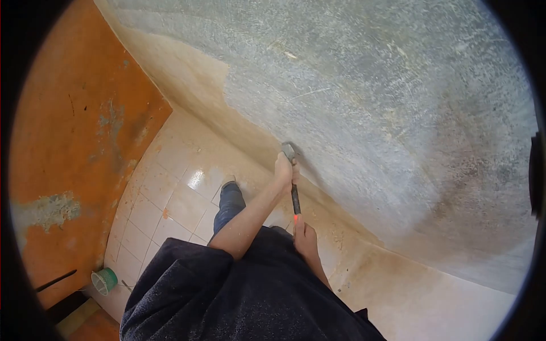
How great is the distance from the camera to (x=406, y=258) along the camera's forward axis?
0.875m

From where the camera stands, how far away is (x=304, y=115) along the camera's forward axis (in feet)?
1.001

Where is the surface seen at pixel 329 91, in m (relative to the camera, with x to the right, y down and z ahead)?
(0.069, -0.111, 0.202)

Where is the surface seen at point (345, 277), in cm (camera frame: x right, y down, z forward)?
(61.9, 90.7, 128.0)

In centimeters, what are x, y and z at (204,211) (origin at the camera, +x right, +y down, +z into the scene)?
(-57.1, 28.1, 129.8)

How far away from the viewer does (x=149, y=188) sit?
1.232m

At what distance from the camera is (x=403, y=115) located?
147mm

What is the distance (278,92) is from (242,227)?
0.282 metres

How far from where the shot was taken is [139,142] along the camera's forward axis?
3.633 ft

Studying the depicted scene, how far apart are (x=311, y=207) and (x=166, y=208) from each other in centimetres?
123.1

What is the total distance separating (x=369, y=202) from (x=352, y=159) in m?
0.235

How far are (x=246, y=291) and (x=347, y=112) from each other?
280mm

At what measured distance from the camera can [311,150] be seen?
434 millimetres

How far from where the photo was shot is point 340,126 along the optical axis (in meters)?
0.261

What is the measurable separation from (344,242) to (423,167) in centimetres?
152.0

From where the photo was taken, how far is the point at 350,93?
0.180 metres

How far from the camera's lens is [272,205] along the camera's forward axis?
0.427m

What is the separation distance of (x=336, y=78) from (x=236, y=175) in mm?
1213
